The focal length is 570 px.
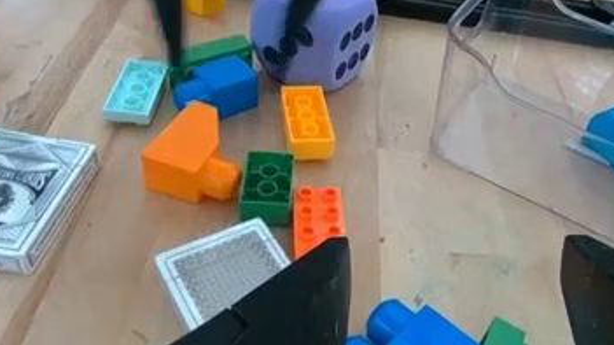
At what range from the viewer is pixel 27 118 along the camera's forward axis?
17.14 inches

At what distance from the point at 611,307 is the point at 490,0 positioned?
0.43m

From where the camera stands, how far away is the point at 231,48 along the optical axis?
1.516 feet

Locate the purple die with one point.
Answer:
(322,28)

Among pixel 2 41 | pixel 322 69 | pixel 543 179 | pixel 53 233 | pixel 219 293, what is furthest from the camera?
pixel 2 41

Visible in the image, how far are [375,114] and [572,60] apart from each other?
0.834ft

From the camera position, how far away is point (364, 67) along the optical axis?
20.53 inches

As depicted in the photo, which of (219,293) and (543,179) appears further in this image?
(543,179)

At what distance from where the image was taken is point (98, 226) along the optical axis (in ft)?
1.22

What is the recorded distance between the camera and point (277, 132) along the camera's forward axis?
445 millimetres

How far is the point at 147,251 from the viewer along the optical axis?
1.181 feet

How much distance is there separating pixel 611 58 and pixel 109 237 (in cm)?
52.5

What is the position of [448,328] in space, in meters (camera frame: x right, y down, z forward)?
(0.076, 0.083, 0.295)

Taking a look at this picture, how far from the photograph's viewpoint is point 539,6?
54.5 centimetres

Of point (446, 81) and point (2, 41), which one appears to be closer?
point (446, 81)

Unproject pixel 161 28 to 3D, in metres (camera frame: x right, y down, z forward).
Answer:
(-0.074, -0.075, 0.309)

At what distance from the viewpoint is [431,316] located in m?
0.30

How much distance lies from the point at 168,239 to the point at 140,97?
129 mm
